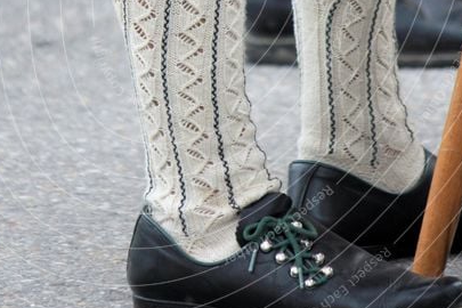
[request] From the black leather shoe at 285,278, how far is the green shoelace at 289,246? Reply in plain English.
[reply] The actual distance between the black leather shoe at 285,278 and the green shoelace at 289,246 is close to 0.03 meters.
